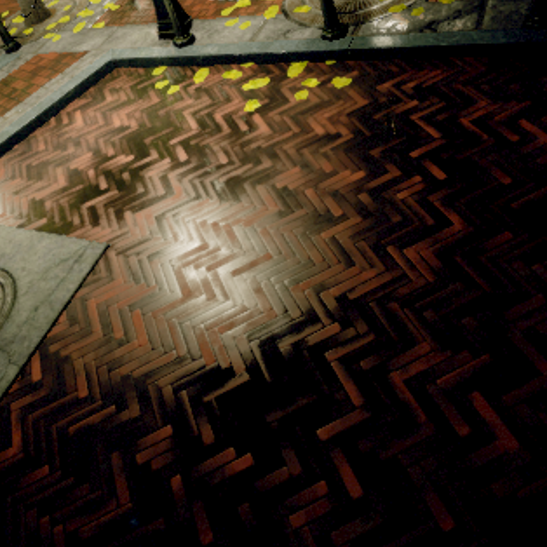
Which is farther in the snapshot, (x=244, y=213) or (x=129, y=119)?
(x=129, y=119)

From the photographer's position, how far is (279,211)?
4.72 metres

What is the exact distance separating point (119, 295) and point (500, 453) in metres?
2.93

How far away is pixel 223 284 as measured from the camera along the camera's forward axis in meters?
4.37

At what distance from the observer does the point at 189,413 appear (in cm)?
377

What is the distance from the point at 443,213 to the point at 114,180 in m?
3.24

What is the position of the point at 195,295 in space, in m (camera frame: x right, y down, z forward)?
(-0.62, 0.15, 4.37)

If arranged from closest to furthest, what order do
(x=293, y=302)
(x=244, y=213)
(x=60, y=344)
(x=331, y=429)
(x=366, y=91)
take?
(x=331, y=429) → (x=293, y=302) → (x=60, y=344) → (x=244, y=213) → (x=366, y=91)

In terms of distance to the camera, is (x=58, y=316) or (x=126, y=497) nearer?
(x=126, y=497)

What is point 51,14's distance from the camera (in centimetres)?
869

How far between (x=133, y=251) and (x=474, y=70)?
3.61m

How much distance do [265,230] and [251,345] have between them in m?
1.07

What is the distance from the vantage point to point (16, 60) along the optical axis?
791 cm

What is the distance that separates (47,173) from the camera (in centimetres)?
599

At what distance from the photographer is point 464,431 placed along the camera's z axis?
10.9 ft

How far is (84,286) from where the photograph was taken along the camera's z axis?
4736mm

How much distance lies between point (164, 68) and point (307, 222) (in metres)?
3.56

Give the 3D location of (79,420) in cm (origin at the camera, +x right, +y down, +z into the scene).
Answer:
(-136, 101, 394)

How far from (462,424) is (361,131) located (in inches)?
110

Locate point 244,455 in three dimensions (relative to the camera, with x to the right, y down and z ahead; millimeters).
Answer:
(-187, 1076, 3515)

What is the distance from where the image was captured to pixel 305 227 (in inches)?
179

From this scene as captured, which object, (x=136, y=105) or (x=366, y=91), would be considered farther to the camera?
(x=136, y=105)

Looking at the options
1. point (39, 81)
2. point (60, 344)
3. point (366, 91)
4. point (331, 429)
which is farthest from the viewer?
point (39, 81)
